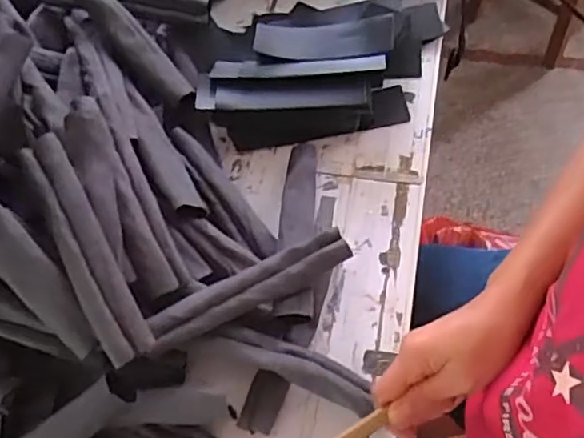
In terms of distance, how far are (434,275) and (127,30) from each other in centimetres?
40.8

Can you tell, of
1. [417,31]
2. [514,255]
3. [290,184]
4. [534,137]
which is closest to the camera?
[514,255]

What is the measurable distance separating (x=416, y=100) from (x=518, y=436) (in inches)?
15.59

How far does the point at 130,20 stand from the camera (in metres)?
0.626

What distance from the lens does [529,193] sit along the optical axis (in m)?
1.420

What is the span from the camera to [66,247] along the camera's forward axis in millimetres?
471

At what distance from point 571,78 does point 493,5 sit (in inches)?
11.82

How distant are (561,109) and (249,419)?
129.3 centimetres

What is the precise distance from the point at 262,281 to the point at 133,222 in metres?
0.119

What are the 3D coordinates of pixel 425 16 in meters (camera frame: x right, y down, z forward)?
(0.152, -0.230, 0.681)

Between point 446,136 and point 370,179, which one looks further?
point 446,136

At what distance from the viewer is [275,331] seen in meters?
0.522

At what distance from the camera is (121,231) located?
507mm

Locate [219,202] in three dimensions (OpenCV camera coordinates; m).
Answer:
(-0.068, -0.016, 0.584)

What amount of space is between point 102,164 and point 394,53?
33.2 cm

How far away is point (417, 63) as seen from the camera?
2.202 ft

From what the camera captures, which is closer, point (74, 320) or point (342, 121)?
point (74, 320)

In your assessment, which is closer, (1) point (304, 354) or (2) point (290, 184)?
(1) point (304, 354)

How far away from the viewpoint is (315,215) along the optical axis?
60.5 centimetres

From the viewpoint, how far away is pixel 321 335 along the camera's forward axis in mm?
548

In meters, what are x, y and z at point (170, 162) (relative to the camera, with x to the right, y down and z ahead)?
(-0.113, -0.052, 0.575)

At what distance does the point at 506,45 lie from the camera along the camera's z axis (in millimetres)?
1636

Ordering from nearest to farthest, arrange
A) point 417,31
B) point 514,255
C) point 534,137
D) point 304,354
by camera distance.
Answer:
point 514,255 < point 304,354 < point 417,31 < point 534,137
